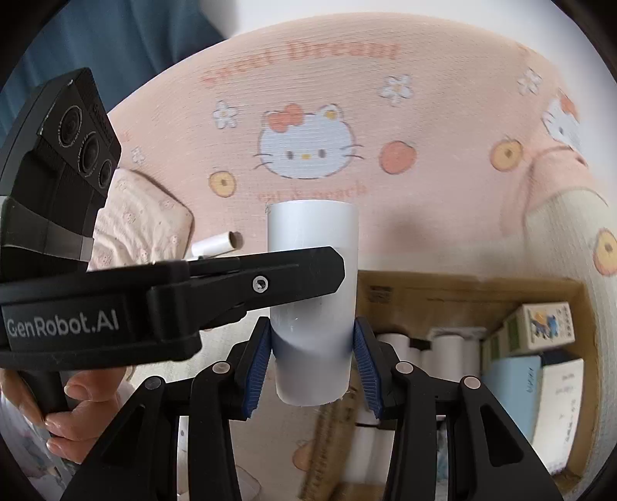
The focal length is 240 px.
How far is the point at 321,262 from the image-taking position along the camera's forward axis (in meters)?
0.094

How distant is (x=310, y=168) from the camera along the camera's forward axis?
45.3 centimetres

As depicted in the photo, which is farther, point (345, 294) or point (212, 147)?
point (212, 147)

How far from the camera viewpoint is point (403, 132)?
365 millimetres

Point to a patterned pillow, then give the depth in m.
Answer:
(142, 227), 0.478 m

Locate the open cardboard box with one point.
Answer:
(462, 285)

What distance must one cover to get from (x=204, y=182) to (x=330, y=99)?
32.6cm

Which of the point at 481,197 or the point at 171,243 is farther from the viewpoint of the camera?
the point at 171,243

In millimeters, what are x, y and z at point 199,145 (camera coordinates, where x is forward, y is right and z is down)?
(413, -225, -242)

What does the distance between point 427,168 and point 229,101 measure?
394mm

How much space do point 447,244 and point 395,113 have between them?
0.853 feet

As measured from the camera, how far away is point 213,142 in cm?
41.1

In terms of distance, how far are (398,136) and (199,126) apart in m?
0.382

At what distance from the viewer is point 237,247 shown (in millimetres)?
505

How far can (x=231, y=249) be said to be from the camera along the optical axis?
1.639 ft

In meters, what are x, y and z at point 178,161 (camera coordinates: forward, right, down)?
(0.441, -0.290, -0.225)

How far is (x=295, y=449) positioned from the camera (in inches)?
10.08

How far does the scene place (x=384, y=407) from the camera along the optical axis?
6.2 centimetres

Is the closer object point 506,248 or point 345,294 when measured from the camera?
point 345,294
